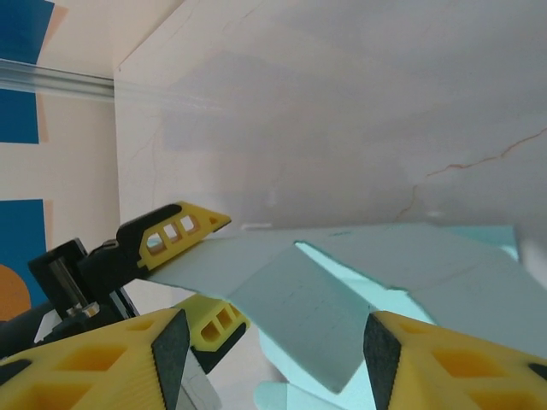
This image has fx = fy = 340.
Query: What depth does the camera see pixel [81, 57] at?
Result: 0.597 meters.
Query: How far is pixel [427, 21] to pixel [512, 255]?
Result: 0.139 meters.
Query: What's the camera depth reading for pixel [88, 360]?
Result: 0.071 meters.
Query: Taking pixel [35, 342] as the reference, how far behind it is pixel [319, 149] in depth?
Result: 0.108 meters.
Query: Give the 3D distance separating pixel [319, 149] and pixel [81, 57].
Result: 0.550 meters.
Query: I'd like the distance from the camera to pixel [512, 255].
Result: 0.167 meters.
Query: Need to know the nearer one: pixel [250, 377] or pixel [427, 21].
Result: Pixel [427, 21].
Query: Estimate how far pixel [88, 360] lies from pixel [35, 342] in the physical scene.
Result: 0.117 meters.
